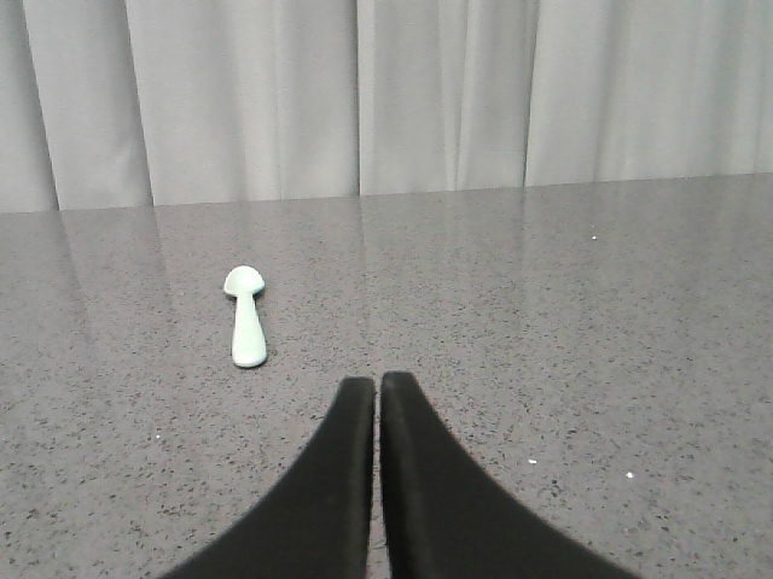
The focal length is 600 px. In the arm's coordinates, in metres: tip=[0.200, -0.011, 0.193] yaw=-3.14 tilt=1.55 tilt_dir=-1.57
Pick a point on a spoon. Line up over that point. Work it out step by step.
Spoon: at (245, 282)
Spot straight below the gripper: below the image
Offset right in the image ≈ -0.104 m
Offset up in the image ≈ 0.348 m
Image right, in the arm's axes = (cos(yaw), sin(yaw)) = (cos(-3.14), sin(-3.14)) = (-1.000, -0.002)
Image up, in the arm's axes = (-sin(yaw), cos(yaw)) = (0.002, -1.000)
Move = offset right * image right + offset up * image up = -0.104 * (-1.000, -0.002) + 0.348 * (0.002, -1.000) = (0.105, -0.348) m
Goal = tip + move = (0.200, -0.011) + (0.105, -0.348) = (0.305, -0.359) m
Length of the move = sqrt(0.105^2 + (-0.348)^2) = 0.363 m
Lined up to begin with (within 0.02 m)? 0.363 >= 0.02, so no
